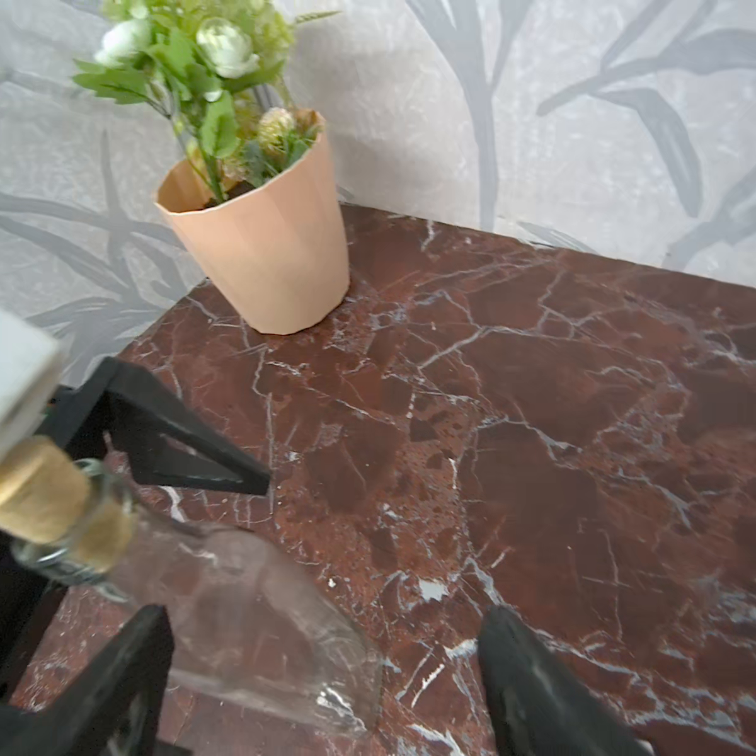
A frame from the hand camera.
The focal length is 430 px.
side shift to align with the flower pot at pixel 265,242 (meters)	0.059 left
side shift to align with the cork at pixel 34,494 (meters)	0.072 left
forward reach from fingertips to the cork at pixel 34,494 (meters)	0.020
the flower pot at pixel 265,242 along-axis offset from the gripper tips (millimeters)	380
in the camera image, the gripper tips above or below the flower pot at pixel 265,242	below
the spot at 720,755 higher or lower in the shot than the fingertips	lower
